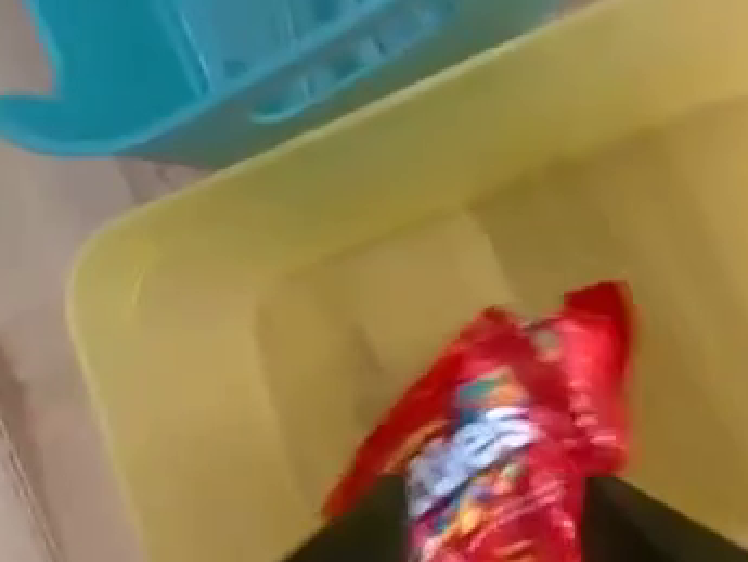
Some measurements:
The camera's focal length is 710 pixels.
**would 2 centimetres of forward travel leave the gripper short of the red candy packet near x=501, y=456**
Yes

